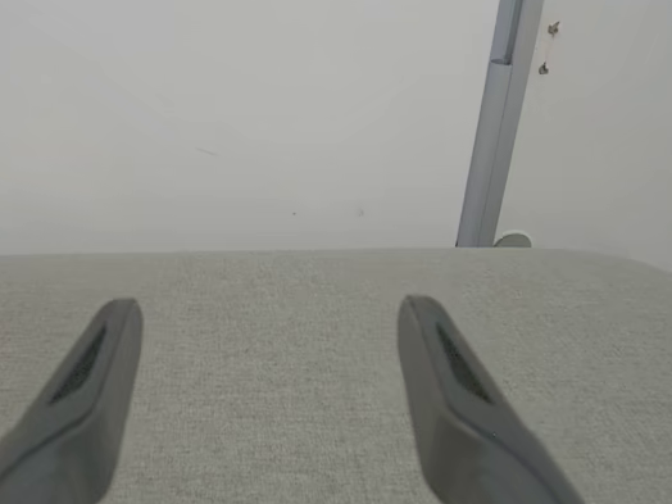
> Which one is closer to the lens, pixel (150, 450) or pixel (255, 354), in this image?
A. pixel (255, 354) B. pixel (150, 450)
B
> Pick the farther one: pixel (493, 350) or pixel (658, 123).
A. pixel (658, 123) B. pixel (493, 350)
A
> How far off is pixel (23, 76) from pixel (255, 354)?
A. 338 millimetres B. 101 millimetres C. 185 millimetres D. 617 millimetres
A
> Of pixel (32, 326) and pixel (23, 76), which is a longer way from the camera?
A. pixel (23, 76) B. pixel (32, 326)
A
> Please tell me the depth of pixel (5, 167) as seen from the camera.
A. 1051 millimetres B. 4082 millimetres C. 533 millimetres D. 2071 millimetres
C
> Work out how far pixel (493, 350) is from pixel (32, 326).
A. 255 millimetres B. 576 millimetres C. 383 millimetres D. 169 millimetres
A
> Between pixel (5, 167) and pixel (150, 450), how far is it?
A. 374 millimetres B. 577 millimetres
A
